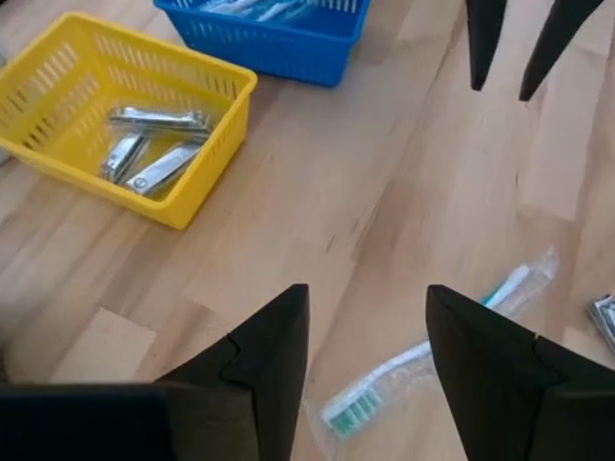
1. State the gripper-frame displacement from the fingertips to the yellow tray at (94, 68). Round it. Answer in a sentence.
The fingertips will meet the yellow tray after a gripper-frame move of 0.19 m left, 0.07 m up and 0.24 m forward.
